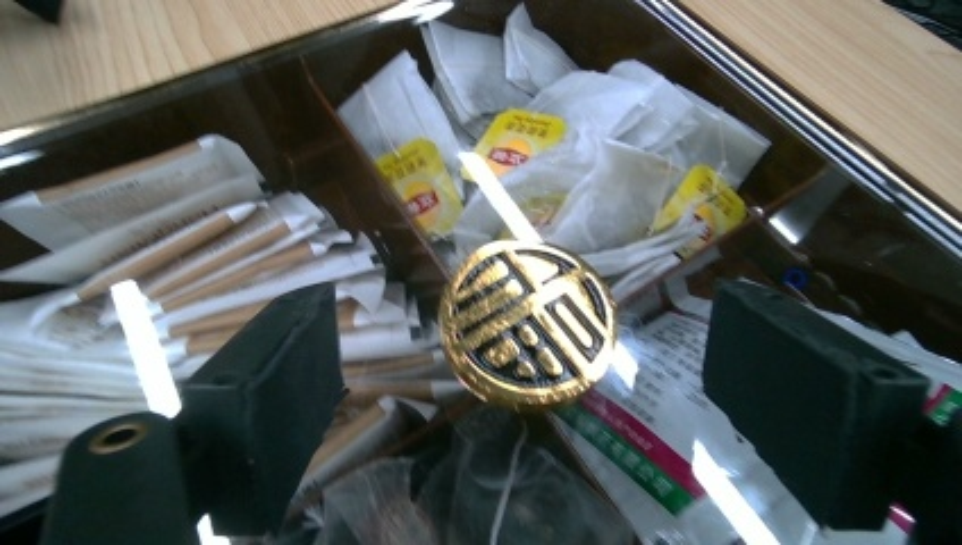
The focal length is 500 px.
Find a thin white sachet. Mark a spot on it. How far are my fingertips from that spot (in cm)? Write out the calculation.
Where the fingertips would meet: at (519, 301), depth ≈ 11.2 cm
Thin white sachet: at (57, 214), depth ≈ 13.9 cm
Forward = object depth - fingertip depth = 13.9 - 11.2 = 2.7 cm
Right of the fingertips ≈ -12.9 cm
Down from the fingertips ≈ -2.3 cm
Straight-line distance = √(forward² + right² + down²) = √(2.7² + (-12.9)² + (-2.3)²) = 13.4 cm
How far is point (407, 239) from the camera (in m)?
0.142
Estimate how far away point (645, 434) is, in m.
0.127
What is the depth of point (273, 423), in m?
0.065
